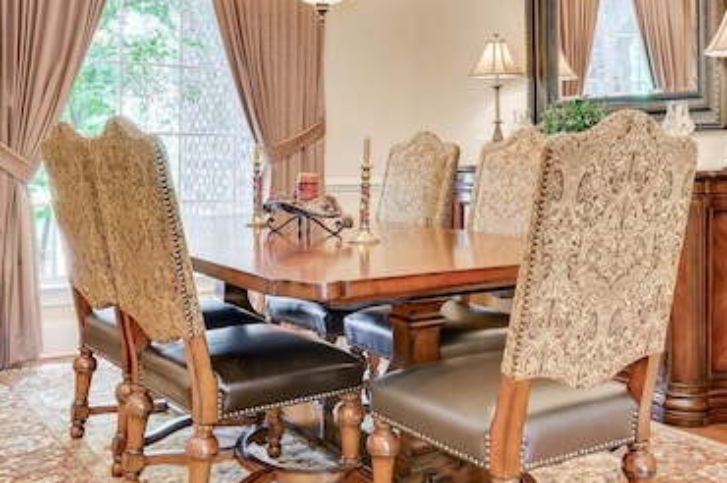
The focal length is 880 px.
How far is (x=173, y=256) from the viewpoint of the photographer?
2200mm

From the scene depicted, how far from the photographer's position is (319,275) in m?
2.13

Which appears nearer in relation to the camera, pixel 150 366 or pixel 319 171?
pixel 150 366

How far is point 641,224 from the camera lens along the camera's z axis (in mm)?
1911

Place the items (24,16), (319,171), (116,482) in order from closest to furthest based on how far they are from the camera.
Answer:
(116,482) → (24,16) → (319,171)

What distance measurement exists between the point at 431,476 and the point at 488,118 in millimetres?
2964

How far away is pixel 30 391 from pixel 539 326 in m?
2.77

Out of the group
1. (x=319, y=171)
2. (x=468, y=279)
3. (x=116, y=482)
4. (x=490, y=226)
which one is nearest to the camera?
(x=468, y=279)

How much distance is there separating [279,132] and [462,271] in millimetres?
3086

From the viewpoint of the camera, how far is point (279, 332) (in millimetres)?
2710

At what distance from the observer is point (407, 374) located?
2.24 metres

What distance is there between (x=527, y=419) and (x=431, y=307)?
61 cm

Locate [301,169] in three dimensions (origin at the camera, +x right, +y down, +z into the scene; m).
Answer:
(-0.36, -0.43, 5.20)

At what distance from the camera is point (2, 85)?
4260 millimetres

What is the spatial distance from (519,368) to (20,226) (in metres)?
3.22

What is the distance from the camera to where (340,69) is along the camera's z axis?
17.9ft

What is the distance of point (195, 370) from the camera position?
88.4 inches

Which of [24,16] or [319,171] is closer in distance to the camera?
[24,16]

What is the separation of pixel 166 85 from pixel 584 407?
359 centimetres

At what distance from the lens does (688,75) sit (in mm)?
3923

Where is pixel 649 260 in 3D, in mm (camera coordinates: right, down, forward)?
(641, 41, 1964)

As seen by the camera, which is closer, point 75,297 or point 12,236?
point 75,297

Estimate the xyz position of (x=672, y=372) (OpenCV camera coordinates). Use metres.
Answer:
(1.22, 0.51, 3.48)
